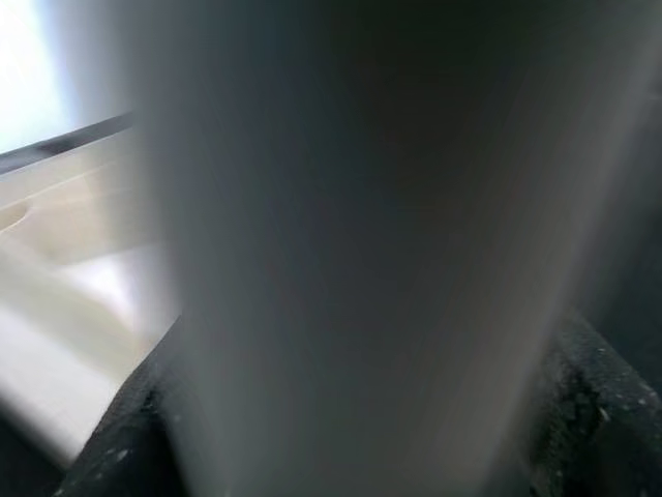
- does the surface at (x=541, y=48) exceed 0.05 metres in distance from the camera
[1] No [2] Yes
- 2
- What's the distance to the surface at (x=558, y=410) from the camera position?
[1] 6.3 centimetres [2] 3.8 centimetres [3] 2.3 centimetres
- 1
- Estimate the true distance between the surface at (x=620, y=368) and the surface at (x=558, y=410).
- 1.3 centimetres
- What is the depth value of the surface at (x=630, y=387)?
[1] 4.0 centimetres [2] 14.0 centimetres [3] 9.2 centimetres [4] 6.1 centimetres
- 4
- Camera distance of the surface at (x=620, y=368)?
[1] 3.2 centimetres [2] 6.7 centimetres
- 2
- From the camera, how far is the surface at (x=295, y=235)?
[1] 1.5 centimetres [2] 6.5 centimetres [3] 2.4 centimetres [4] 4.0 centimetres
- 2
